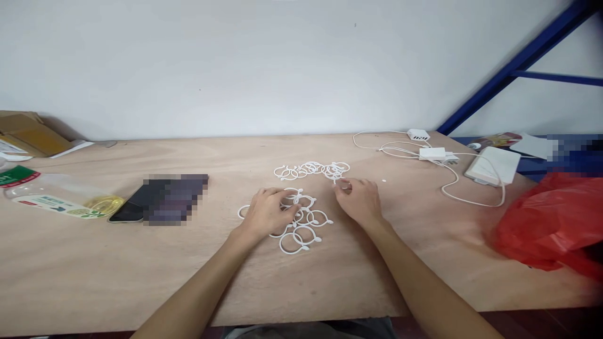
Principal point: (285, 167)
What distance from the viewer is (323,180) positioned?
0.395 m

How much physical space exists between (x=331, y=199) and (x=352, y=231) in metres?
0.093

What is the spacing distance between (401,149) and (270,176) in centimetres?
47.0

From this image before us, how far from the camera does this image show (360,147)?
1.705 ft

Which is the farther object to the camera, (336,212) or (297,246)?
(336,212)

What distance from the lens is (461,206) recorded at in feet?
1.091

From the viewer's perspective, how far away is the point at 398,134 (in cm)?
58.7

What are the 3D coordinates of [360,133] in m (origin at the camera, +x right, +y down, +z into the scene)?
(0.305, -0.186, 0.595)

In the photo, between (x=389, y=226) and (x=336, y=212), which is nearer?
(x=389, y=226)

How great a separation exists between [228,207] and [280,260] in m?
0.173

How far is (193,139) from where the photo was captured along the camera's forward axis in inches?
22.77

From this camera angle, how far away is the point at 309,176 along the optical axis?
406 mm

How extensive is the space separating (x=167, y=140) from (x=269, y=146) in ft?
1.309

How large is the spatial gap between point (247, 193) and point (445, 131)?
0.831m

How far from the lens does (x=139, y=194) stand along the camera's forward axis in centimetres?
36.3

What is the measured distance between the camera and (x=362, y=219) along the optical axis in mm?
260

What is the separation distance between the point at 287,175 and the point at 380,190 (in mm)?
245

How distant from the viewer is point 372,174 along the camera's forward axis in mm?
415

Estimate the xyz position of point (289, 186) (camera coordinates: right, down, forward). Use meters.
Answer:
(0.012, 0.062, 0.380)

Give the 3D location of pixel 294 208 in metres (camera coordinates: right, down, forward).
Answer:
(0.017, 0.103, 0.281)
